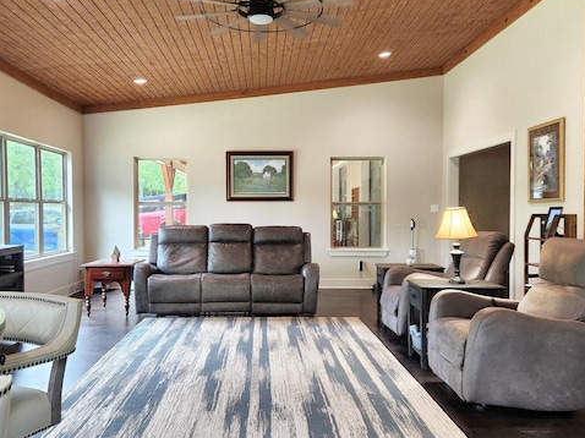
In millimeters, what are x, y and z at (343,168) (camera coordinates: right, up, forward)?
(789, 804, 7187)

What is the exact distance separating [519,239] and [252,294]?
2.94 meters

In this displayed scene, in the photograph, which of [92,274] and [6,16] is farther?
[92,274]

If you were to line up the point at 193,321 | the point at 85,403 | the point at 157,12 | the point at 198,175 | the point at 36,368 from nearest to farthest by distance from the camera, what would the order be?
the point at 85,403 → the point at 36,368 → the point at 157,12 → the point at 193,321 → the point at 198,175

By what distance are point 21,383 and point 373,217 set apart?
5452mm

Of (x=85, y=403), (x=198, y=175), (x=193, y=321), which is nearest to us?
(x=85, y=403)

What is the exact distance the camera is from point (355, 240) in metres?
7.22

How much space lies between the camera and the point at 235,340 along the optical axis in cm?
403

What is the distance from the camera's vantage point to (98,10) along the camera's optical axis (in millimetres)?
3679

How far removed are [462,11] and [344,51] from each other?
1375mm

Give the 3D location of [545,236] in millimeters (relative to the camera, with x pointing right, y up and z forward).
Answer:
(2306, -165, 4323)

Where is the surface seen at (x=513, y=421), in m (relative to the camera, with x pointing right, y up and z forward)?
(1.24, -1.14, 2.62)

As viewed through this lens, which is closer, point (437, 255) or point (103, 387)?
point (103, 387)

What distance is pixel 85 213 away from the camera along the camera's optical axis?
686cm

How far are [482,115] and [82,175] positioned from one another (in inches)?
228

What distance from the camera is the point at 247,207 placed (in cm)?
697

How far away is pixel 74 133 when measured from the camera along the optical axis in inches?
255

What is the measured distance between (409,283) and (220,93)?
4.41 meters

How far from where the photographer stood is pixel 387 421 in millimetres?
2539

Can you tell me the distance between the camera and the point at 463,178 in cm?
725

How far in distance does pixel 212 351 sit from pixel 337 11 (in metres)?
3.33

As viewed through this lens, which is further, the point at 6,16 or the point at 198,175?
the point at 198,175

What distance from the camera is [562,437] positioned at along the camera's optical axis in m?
2.45
